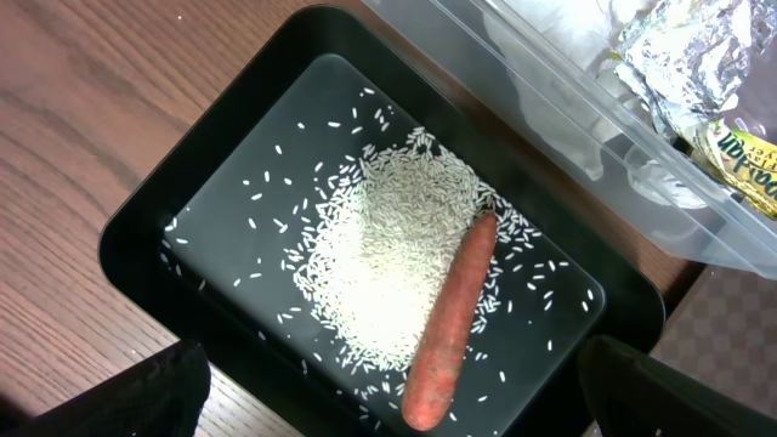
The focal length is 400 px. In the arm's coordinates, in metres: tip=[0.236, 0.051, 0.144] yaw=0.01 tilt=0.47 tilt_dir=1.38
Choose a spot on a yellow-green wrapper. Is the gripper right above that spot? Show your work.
Yellow-green wrapper: at (747, 151)
Going straight down, the gripper lands at: (364, 275)
Error right in the image ≈ 0.199 m
Error up in the image ≈ 0.073 m
Image right, in the arm's axes = (cos(yaw), sin(yaw)) = (cos(0.01), sin(0.01)) = (1.000, 0.010)
Image up, in the arm's axes = (-sin(yaw), cos(yaw)) = (-0.010, 1.000)
Move = error right × image right + error up × image up = 0.199 × (1.000, 0.010) + 0.073 × (-0.010, 1.000) = (0.198, 0.075) m
Target = tip + move = (0.236, 0.051) + (0.198, 0.075) = (0.434, 0.126) m
Distance to move = √(0.198² + 0.075²) = 0.212 m
Lined up (within 0.02 m)? 0.212 ≥ 0.02, so no
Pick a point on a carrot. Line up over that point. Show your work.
Carrot: at (452, 318)
Going straight down, the gripper lands at: (364, 275)
Error right in the image ≈ 0.049 m
Error up in the image ≈ -0.021 m
Image right, in the arm's axes = (cos(yaw), sin(yaw)) = (cos(0.01), sin(0.01)) = (1.000, 0.010)
Image up, in the arm's axes = (-sin(yaw), cos(yaw)) = (-0.010, 1.000)
Move = error right × image right + error up × image up = 0.049 × (1.000, 0.010) + (-0.021) × (-0.010, 1.000) = (0.049, -0.021) m
Target = tip + move = (0.236, 0.051) + (0.049, -0.021) = (0.285, 0.030) m
Distance to move = √(0.049² + (-0.021)²) = 0.053 m
Lined up before the move (within 0.02 m)? 0.053 ≥ 0.02, so no
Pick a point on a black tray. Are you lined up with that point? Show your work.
Black tray: at (244, 146)
Going straight down, the gripper lands at: (364, 275)
Error right in the image ≈ -0.074 m
Error up in the image ≈ 0.078 m
Image right, in the arm's axes = (cos(yaw), sin(yaw)) = (cos(0.01), sin(0.01)) = (1.000, 0.010)
Image up, in the arm's axes = (-sin(yaw), cos(yaw)) = (-0.010, 1.000)
Move = error right × image right + error up × image up = -0.074 × (1.000, 0.010) + 0.078 × (-0.010, 1.000) = (-0.075, 0.077) m
Target = tip + move = (0.236, 0.051) + (-0.075, 0.077) = (0.161, 0.128) m
Distance to move = √((-0.075)² + 0.077²) = 0.107 m
Lined up (within 0.02 m)? 0.107 ≥ 0.02, so no
